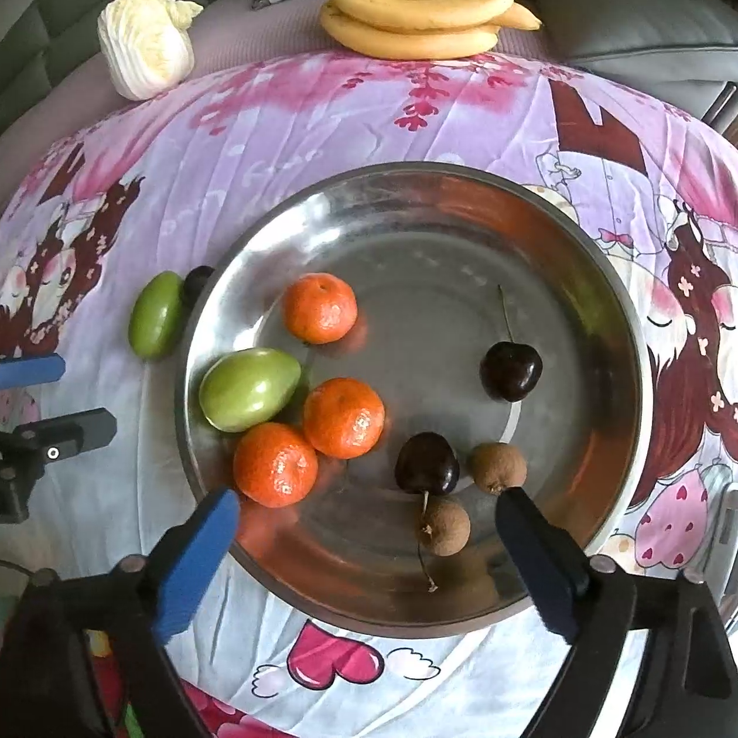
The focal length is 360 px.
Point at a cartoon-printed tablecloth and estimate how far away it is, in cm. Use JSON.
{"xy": [252, 153], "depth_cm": 22.5}
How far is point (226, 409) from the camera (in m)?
0.158
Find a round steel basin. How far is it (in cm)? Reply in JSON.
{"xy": [474, 211], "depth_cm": 17.2}
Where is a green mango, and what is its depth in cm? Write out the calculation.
Pixel: (249, 390)
Opposite edges: (238, 351), (262, 422)
Apparent size = √((262 − 238)² + (422 − 351)²) = 75 px
Real size ≈ 3.6 cm
Distance from the camera = focal length × real size ÷ apparent size = 360 × 3.6 ÷ 75 = 17.3 cm
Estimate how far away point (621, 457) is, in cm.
13.1
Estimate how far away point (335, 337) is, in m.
0.171
